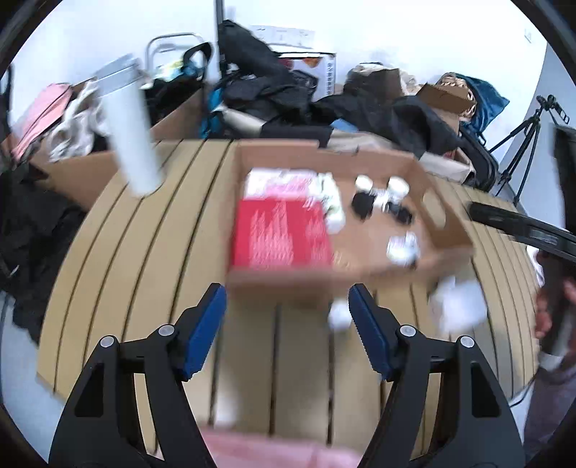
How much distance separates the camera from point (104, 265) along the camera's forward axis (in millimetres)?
229

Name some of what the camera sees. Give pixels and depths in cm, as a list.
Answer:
- counter (144, 274): 23.4 cm

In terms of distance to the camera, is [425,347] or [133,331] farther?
[133,331]

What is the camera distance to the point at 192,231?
0.922 feet

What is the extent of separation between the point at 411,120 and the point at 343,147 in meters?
0.182

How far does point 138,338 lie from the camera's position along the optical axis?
0.185m

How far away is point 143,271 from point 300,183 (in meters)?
0.251

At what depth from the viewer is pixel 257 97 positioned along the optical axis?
486 millimetres

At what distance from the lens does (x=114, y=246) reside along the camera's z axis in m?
0.249

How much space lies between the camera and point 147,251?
25.4 cm

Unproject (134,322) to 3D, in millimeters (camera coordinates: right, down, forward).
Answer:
(-175, 108, 195)

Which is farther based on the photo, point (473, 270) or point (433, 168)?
point (433, 168)

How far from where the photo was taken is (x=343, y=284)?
0.201m

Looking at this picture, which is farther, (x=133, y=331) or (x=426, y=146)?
(x=426, y=146)

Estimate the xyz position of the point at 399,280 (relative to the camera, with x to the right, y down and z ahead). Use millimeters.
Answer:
(130, 59, 227)

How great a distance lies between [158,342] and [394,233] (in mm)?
324

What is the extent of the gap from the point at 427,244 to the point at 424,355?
302 mm

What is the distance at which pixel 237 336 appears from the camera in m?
0.207
